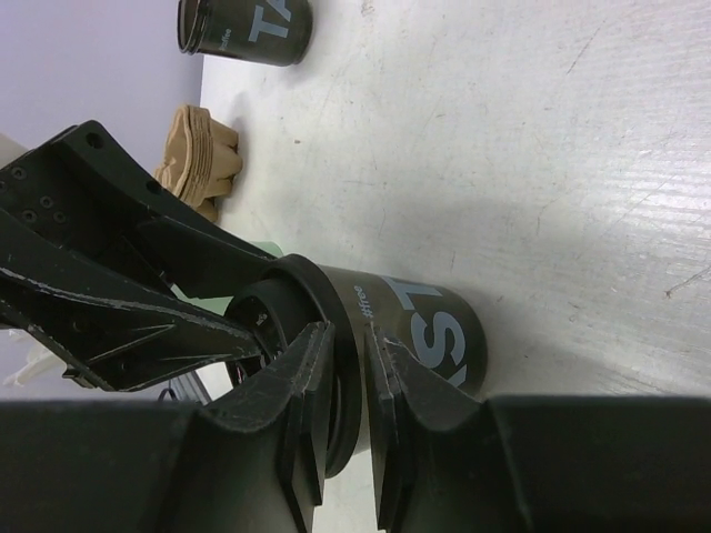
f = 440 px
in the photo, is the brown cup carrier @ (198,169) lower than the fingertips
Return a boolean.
false
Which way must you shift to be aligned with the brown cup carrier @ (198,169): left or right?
left
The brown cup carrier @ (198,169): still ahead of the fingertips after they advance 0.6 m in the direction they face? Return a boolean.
false
